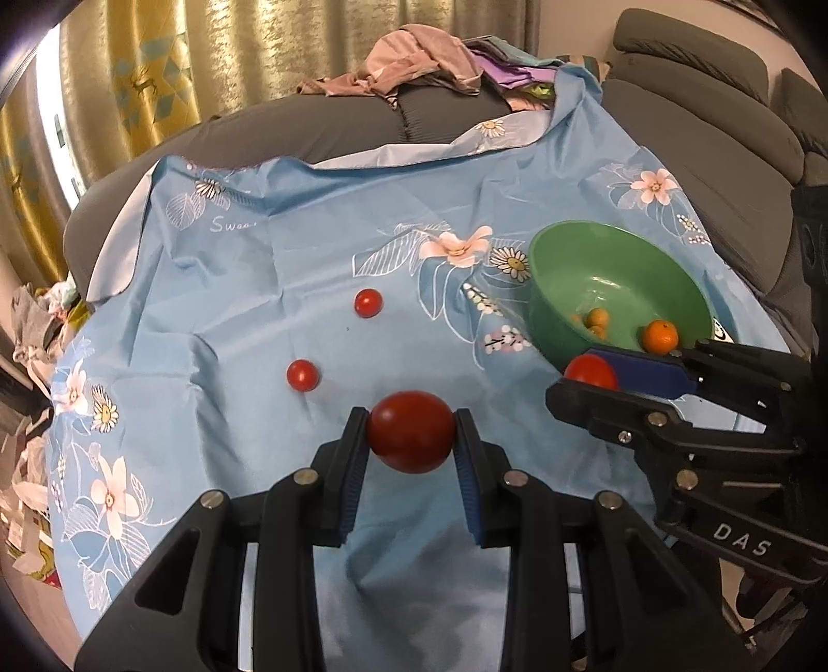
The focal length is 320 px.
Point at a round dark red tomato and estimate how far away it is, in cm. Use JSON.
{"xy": [409, 425], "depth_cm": 10.2}
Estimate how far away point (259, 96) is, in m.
0.659
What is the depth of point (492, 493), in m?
0.074
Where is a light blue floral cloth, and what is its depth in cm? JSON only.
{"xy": [248, 266], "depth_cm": 34.2}
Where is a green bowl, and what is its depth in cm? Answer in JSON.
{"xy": [585, 266], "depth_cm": 32.6}
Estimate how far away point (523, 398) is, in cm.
23.7
